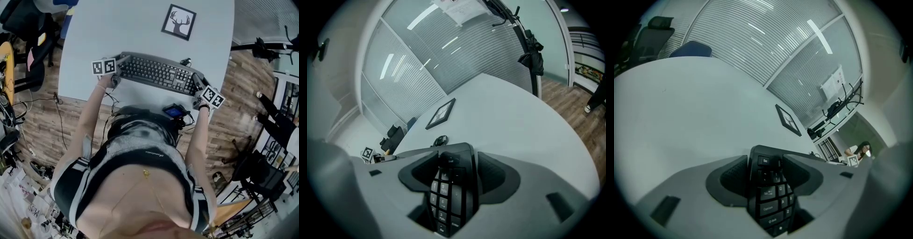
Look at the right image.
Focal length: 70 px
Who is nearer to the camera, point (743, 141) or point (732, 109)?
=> Point (743, 141)
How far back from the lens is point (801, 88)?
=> 74.0 centimeters
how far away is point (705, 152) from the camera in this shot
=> 7.2 centimeters
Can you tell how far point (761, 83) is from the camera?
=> 67.5 centimeters
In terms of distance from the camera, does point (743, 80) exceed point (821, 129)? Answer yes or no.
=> No
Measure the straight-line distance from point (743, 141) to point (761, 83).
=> 68.5 centimeters
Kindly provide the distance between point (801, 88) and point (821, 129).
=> 55.3 centimeters
